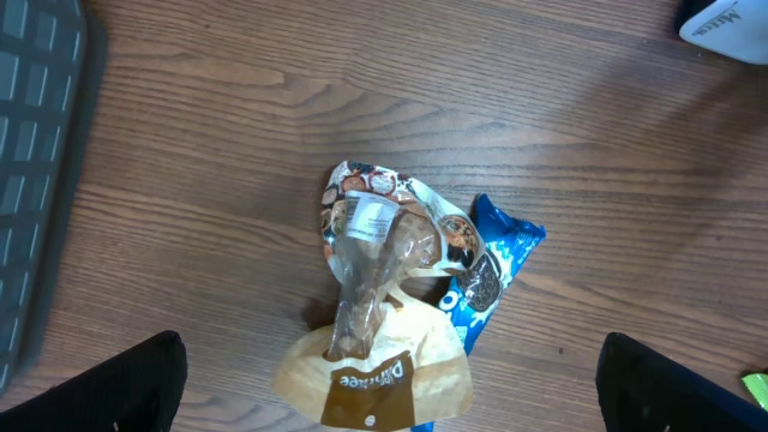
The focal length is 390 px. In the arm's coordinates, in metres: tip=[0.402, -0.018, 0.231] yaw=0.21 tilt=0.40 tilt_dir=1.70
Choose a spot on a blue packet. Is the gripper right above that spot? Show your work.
Blue packet: pixel (513, 235)
Going straight down, the gripper lands at: (376, 249)
Error right in the picture ≈ 0.105 m
Error up in the picture ≈ 0.009 m
Picture right, in the arm's axes = (cos(yaw), sin(yaw)) = (cos(0.21), sin(0.21)) = (0.978, 0.208)
Picture up, in the arm's axes = (-sin(yaw), cos(yaw)) = (-0.208, 0.978)
Move = error right × picture right + error up × picture up = 0.105 × (0.978, 0.208) + 0.009 × (-0.208, 0.978) = (0.101, 0.031) m
Goal = tip + move = (0.402, -0.018) + (0.101, 0.031) = (0.503, 0.013) m
Length of the move = √(0.101² + 0.031²) = 0.106 m
Lined up (within 0.02 m)? 0.106 ≥ 0.02, so no
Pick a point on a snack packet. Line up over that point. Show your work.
Snack packet: pixel (372, 376)
Going straight down, the gripper lands at: (376, 249)
Error right in the picture ≈ -0.002 m
Error up in the picture ≈ -0.096 m
Picture right, in the arm's axes = (cos(yaw), sin(yaw)) = (cos(0.21), sin(0.21)) = (0.978, 0.208)
Picture up, in the arm's axes = (-sin(yaw), cos(yaw)) = (-0.208, 0.978)
Move = error right × picture right + error up × picture up = -0.002 × (0.978, 0.208) + (-0.096) × (-0.208, 0.978) = (0.018, -0.094) m
Goal = tip + move = (0.402, -0.018) + (0.018, -0.094) = (0.420, -0.112) m
Length of the move = √(0.018² + (-0.094)²) = 0.096 m
Lined up to begin with (within 0.02 m)? 0.096 ≥ 0.02, so no
